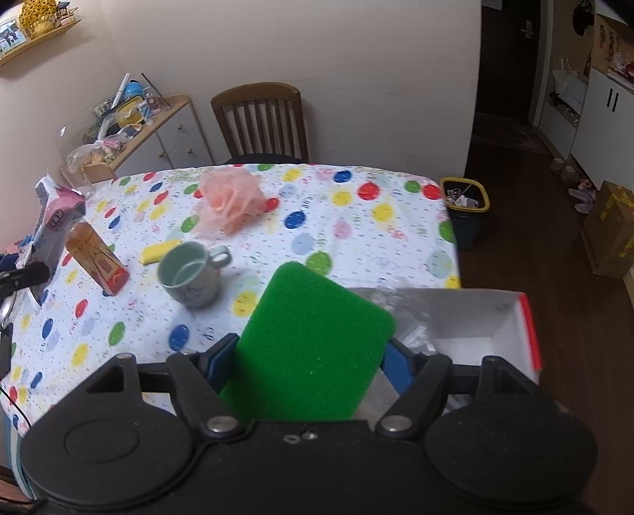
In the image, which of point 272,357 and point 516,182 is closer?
point 272,357

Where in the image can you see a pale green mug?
(190, 277)

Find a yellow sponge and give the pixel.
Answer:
(159, 251)

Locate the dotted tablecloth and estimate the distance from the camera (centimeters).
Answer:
(337,237), 48.4 centimeters

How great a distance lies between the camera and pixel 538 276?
1.155m

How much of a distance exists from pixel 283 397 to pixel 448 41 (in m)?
1.237

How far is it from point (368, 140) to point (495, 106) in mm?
1976

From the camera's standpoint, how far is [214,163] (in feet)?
4.777

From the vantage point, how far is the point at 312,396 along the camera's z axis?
12.2 centimetres

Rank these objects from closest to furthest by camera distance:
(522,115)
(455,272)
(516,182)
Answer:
(455,272)
(516,182)
(522,115)

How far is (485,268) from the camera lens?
1240mm

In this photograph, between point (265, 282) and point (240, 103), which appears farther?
point (240, 103)

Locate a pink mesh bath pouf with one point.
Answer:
[232,201]

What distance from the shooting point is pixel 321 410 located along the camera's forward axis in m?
0.120

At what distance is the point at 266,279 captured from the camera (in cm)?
45.3

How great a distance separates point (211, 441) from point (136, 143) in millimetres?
1193

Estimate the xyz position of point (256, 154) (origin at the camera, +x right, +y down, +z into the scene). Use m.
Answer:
(-0.256, -0.553, 1.321)

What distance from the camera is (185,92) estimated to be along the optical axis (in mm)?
1126

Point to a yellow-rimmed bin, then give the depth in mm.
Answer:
(466, 201), 1199 mm

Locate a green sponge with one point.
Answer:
(313, 341)

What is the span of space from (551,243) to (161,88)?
2228 mm

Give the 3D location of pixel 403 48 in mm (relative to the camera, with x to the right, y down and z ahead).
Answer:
(353, -839, 841)

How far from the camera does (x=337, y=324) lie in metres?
0.129
